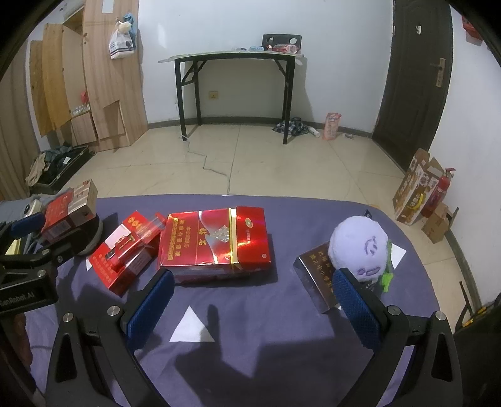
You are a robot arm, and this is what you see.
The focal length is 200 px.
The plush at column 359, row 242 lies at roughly 14.1 cm from the camera.
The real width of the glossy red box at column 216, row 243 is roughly 6.4 cm.
